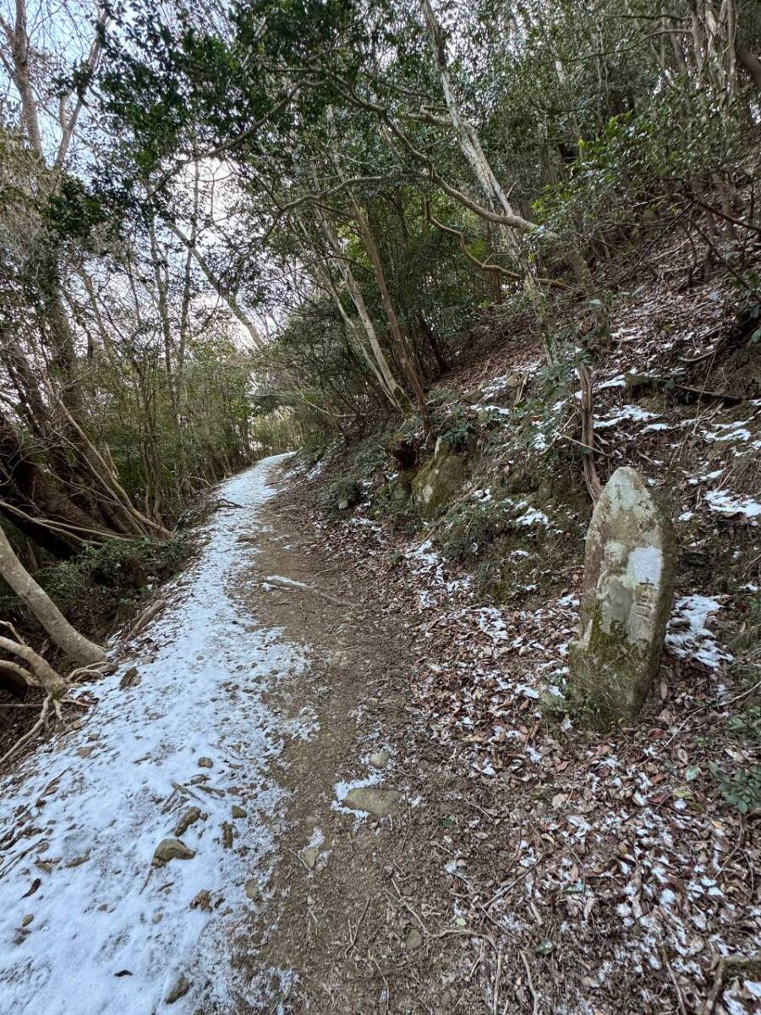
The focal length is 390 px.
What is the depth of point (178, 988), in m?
2.186
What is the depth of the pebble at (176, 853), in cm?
282.2
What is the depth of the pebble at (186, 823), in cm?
304.0
